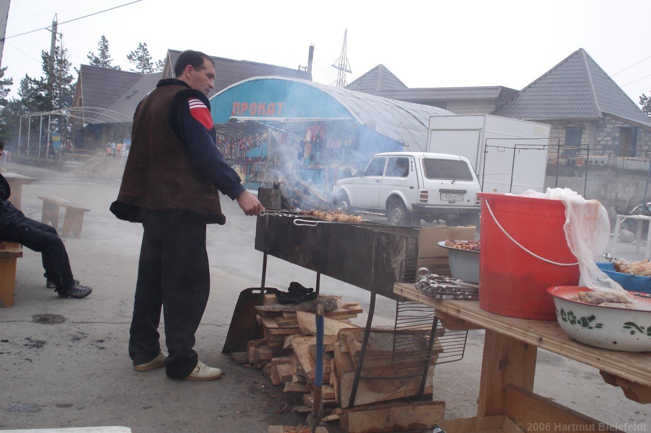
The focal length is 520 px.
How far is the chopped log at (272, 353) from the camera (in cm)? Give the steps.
Edges: (253, 360), (288, 352)
Real span: about 26.8 cm
Span in the image = sqrt((288 - 253)^2 + (360 - 352)^2) = 36 px
Distance = focal length * real span / span in the image = 520 * 26.8 / 36 = 387.1 cm
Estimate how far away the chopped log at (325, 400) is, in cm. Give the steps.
Edges: (302, 400), (334, 397)
Real span: about 19.9 cm
Span in the image = sqrt((334 - 302)^2 + (400 - 397)^2) = 32 px
Distance = focal length * real span / span in the image = 520 * 19.9 / 32 = 323.4 cm
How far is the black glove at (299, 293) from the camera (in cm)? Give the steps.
Edges: (276, 297), (313, 288)
Real span: about 30.7 cm
Span in the image = sqrt((313 - 276)^2 + (297 - 288)^2) = 38 px
Distance = focal length * real span / span in the image = 520 * 30.7 / 38 = 420.1 cm
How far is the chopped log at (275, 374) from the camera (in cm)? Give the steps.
Edges: (273, 364), (276, 385)
Real span: about 14.9 cm
Span in the image = sqrt((276 - 273)^2 + (385 - 364)^2) = 21 px
Distance = focal length * real span / span in the image = 520 * 14.9 / 21 = 369.0 cm
